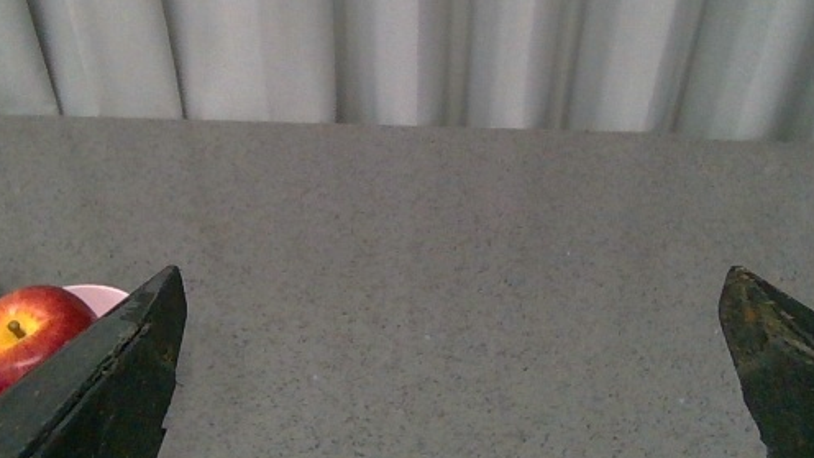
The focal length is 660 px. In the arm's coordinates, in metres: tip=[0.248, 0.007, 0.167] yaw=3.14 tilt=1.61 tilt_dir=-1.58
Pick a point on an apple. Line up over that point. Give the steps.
Apple: at (33, 320)
Where the gripper would land: below the image
Gap right in the image: about -0.208 m
Gap up in the image: about 0.194 m
Image right, in the arm's axes = (cos(yaw), sin(yaw)) = (cos(3.14), sin(3.14)) = (-1.000, 0.002)
Image up, in the arm's axes = (-sin(yaw), cos(yaw)) = (-0.002, -1.000)
Move = gap right * image right + gap up * image up = -0.208 * (-1.000, 0.002) + 0.194 * (-0.002, -1.000) = (0.208, -0.194) m
Target = tip + move = (0.248, 0.007) + (0.208, -0.194) = (0.456, -0.187) m
Distance to move = sqrt(0.208^2 + (-0.194)^2) = 0.284 m
Already lined up (within 0.02 m)? 0.284 >= 0.02, so no
